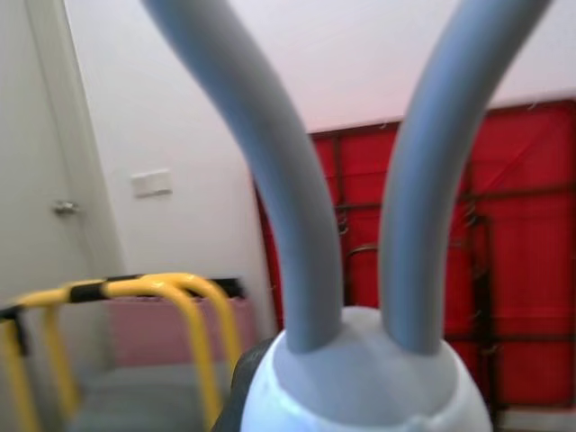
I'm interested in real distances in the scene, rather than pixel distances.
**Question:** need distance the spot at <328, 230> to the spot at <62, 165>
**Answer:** Close to 58 inches.

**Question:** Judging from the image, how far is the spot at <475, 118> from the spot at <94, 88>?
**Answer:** Approximately 58 inches.

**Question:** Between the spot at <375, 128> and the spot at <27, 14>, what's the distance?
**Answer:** The distance is about 47 inches.

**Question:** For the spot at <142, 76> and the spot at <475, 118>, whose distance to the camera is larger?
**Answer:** The spot at <142, 76> is the farther one.

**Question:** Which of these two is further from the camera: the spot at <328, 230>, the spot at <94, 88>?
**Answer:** The farther one is the spot at <94, 88>.

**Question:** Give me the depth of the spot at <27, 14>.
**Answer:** Close to 47 inches.

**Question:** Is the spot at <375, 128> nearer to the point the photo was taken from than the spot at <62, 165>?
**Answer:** yes

